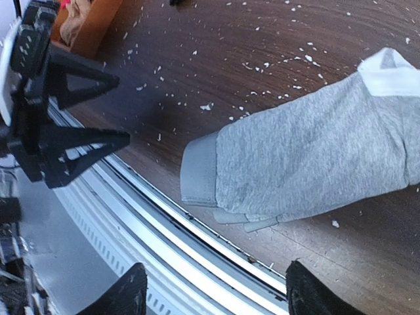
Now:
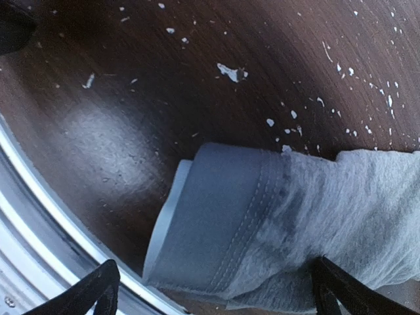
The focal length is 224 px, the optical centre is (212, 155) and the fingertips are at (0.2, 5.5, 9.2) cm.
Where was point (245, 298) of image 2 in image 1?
[230, 207]
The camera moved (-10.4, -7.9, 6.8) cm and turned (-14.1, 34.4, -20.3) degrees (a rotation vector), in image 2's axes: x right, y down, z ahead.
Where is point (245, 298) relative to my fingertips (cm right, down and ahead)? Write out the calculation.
Match in image 1: (230, 207)
Lens distortion: too large to triangulate
Estimated depth ≈ 8.4 cm
Right of the camera ≈ 1.4 cm
Down from the camera ≈ 6.3 cm
Offset = (right, down, depth) − fingertips = (1.4, 6.3, 8.4) − (0.2, 5.5, 9.2) = (1.2, 0.8, -0.8) cm
Between the fingers? yes
